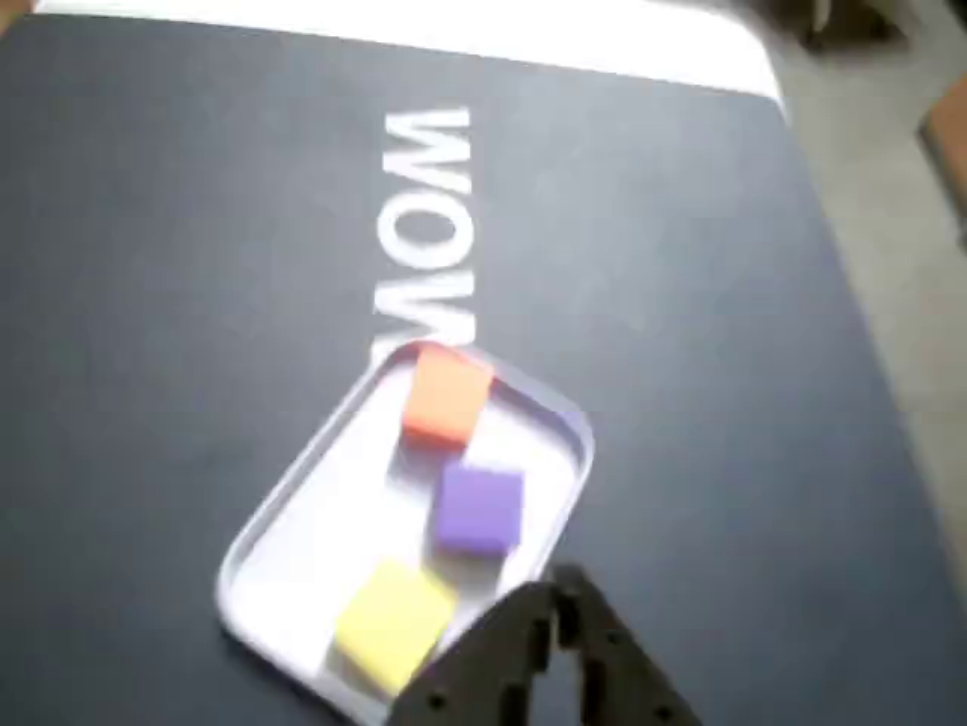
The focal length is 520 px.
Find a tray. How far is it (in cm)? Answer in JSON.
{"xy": [348, 507], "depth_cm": 16.1}
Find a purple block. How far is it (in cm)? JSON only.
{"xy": [478, 505], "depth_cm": 15.0}
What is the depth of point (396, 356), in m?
0.178
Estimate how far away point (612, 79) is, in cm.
25.7
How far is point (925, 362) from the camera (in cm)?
99.2
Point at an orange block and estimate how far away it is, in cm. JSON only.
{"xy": [451, 386], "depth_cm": 16.3}
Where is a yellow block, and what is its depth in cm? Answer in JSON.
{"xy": [395, 620], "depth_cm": 14.0}
